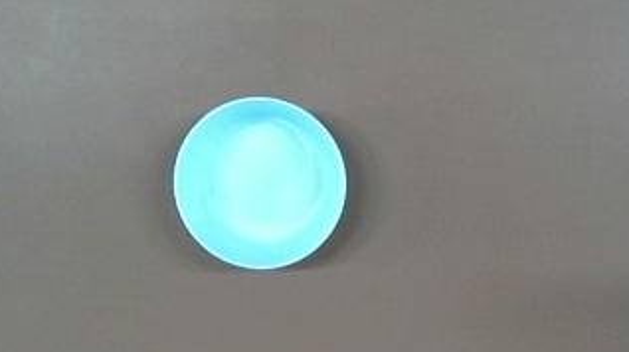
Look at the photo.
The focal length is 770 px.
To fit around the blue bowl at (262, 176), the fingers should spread 12.2cm.
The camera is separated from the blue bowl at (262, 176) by 57.0cm.
